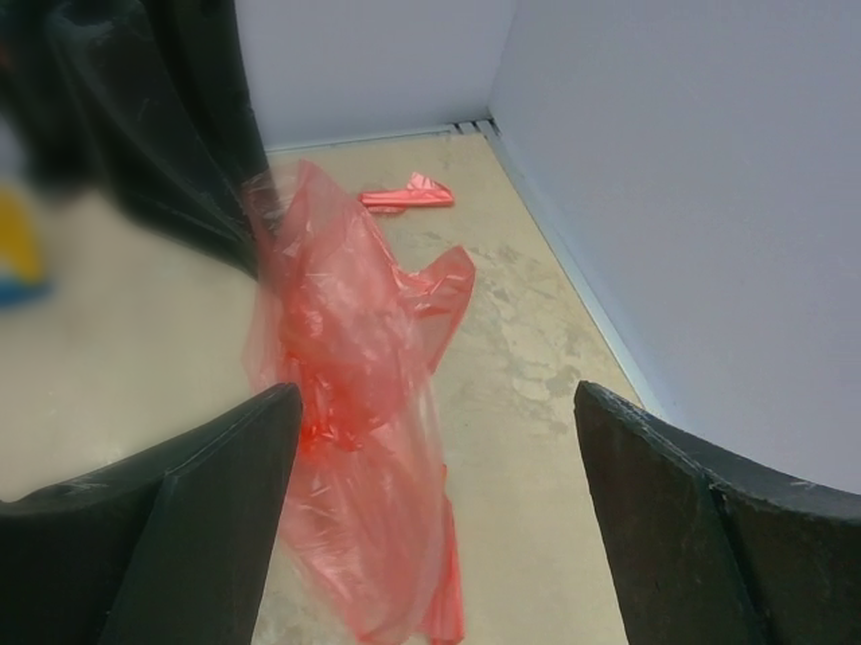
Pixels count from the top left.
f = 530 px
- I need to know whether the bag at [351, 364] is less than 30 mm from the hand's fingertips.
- nope
